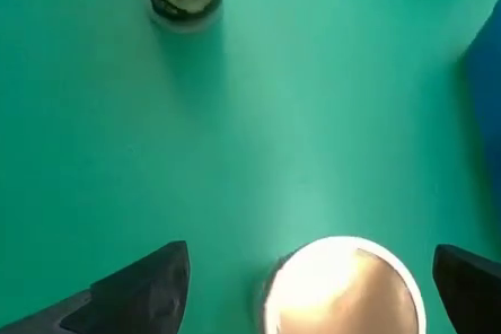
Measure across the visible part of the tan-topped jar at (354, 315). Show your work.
Real size: about 5.8 cm
Opposite edges: (262, 315), (425, 315)
Size in pixels = 425 - 262 = 163 px
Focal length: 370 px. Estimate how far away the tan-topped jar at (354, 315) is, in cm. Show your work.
Distance = focal length * real size / size in pixels = 370 * 5.8 / 163 = 13.2 cm
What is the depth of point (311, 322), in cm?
12.9
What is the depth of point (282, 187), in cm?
25.7
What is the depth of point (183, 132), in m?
0.26
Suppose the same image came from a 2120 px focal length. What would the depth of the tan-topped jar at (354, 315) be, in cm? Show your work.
Distance = focal length * real size / size in pixels = 2120 * 5.8 / 163 = 75.4 cm
